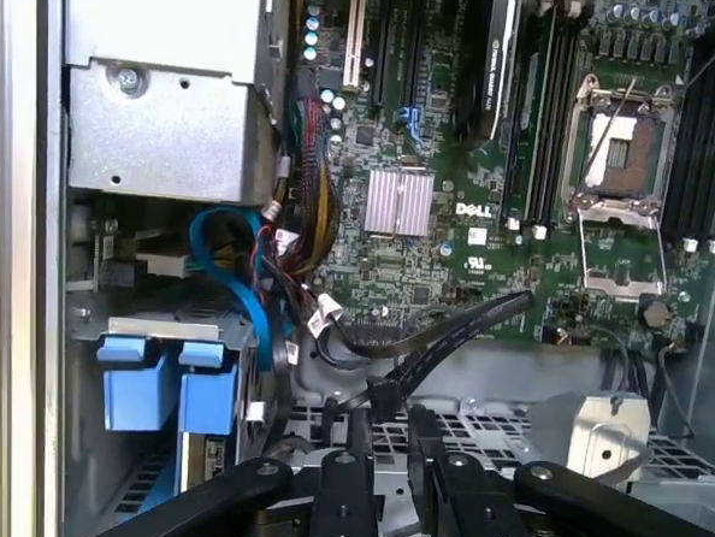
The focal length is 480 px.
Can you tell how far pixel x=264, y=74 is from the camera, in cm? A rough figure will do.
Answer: 19
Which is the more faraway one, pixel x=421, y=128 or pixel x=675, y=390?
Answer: pixel x=675, y=390
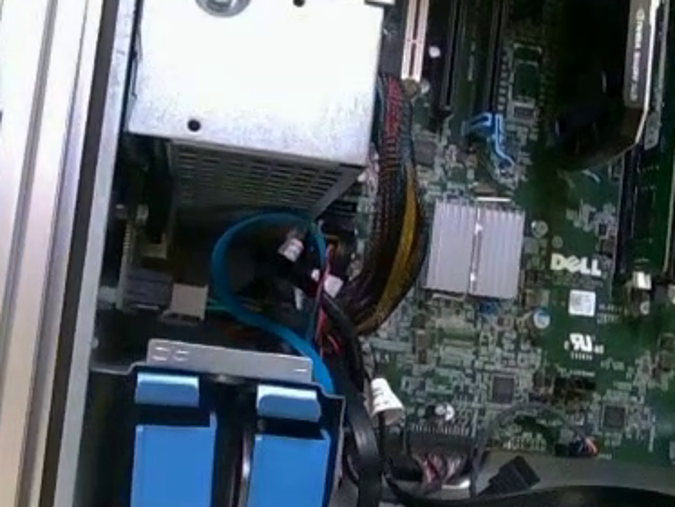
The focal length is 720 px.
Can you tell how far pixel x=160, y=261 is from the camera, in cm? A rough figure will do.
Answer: 26
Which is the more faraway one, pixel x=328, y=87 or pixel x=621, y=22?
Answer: pixel x=621, y=22
